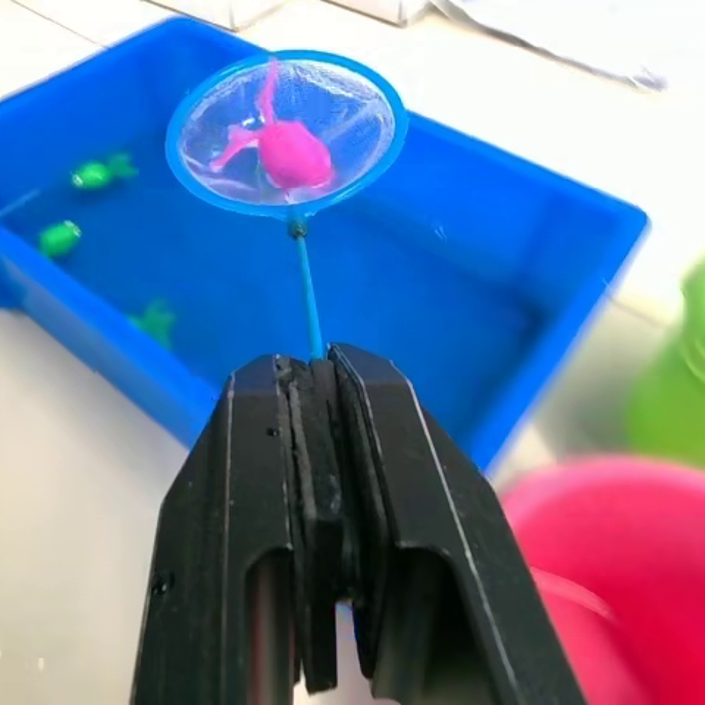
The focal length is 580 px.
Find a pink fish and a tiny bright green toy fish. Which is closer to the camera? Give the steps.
Pink fish: pixel (294, 154), depth ≈ 18.5 cm
Tiny bright green toy fish: pixel (96, 175), depth ≈ 34.3 cm
Comparison: 18.5 < 34.3
Closer to the camera: pink fish
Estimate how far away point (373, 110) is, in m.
0.184
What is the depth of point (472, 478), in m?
0.062
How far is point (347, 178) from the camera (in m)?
0.186
